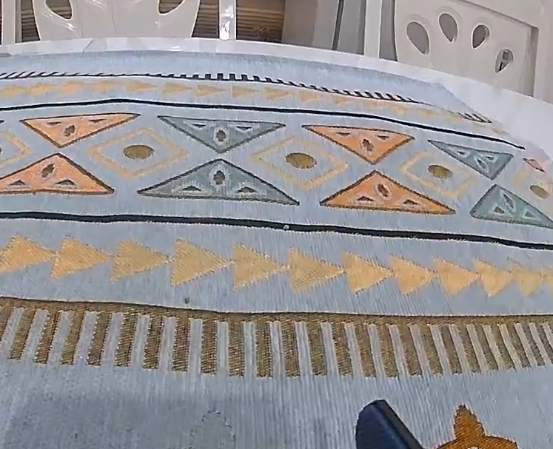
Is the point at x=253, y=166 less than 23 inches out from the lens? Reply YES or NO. YES
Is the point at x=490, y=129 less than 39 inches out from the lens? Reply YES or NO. YES
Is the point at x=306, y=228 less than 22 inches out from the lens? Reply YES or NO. YES
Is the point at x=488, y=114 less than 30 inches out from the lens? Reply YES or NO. YES
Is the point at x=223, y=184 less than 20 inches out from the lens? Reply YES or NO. YES
